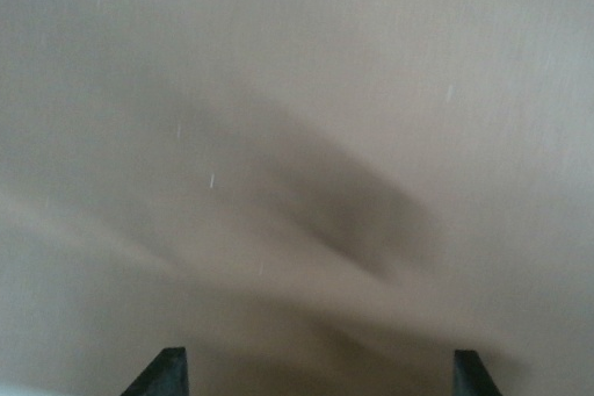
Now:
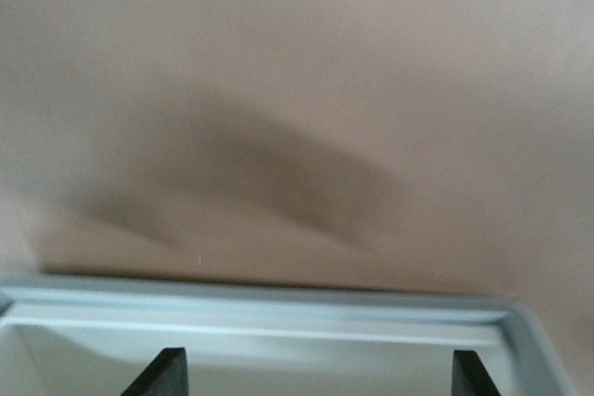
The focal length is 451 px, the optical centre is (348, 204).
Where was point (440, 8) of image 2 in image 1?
hidden
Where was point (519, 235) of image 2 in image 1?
out of view
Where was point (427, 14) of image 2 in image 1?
hidden
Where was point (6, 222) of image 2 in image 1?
out of view
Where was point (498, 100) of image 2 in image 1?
out of view
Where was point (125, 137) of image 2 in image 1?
out of view
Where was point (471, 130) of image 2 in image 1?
out of view
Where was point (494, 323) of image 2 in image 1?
out of view
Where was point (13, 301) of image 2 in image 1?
out of view
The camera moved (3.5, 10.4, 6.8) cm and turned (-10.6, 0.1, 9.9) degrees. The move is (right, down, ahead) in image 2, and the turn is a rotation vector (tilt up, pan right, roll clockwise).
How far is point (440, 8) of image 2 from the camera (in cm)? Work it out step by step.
In image 1: hidden, so can't triangulate
Depth ≈ 16.9 cm
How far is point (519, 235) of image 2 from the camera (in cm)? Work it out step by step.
In image 1: out of view, so can't triangulate
Depth ≈ 22.3 cm
